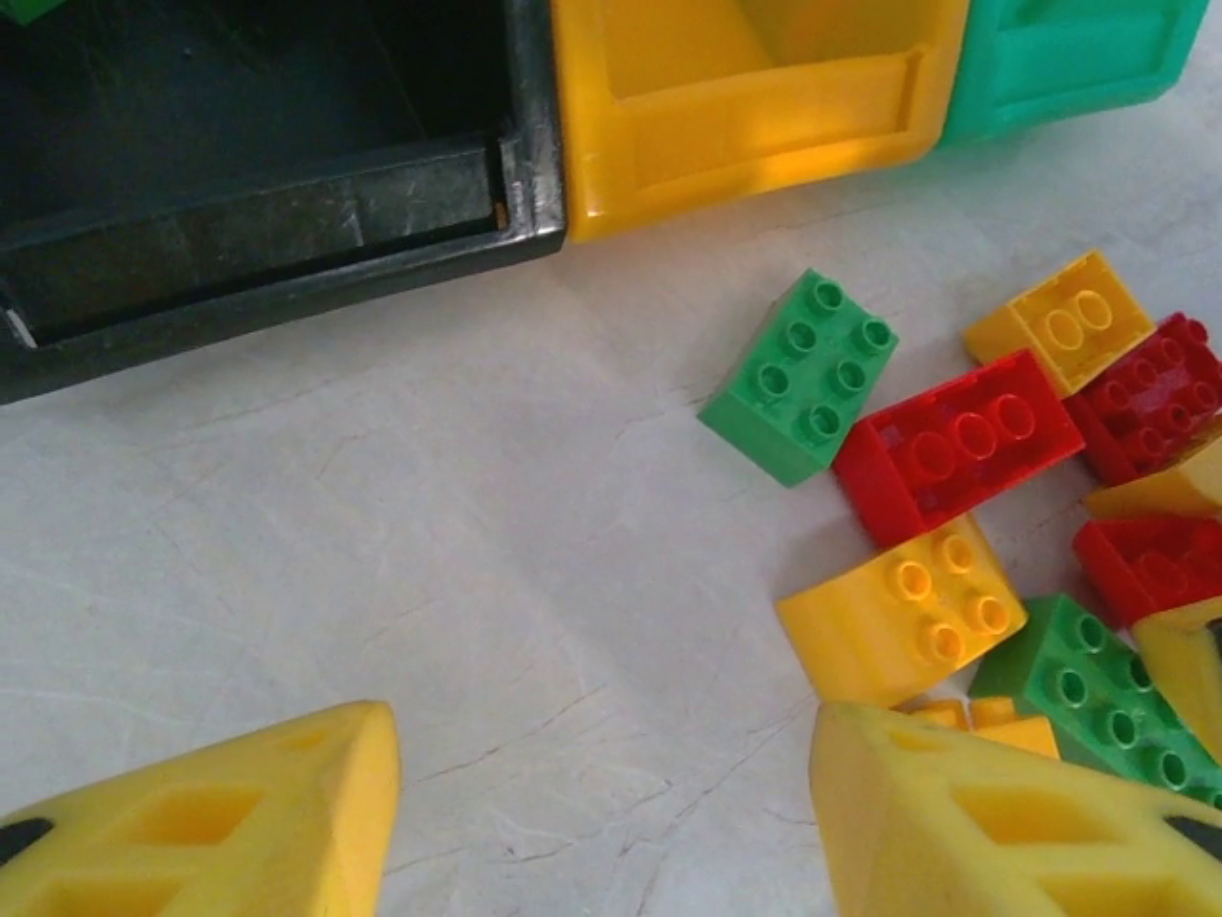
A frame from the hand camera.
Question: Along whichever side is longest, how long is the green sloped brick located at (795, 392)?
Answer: ~51 millimetres

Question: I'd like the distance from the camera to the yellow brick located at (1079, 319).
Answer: ~222 millimetres

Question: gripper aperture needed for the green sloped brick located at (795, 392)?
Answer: ~32 millimetres

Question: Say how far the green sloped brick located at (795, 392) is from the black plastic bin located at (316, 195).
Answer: ~117 millimetres

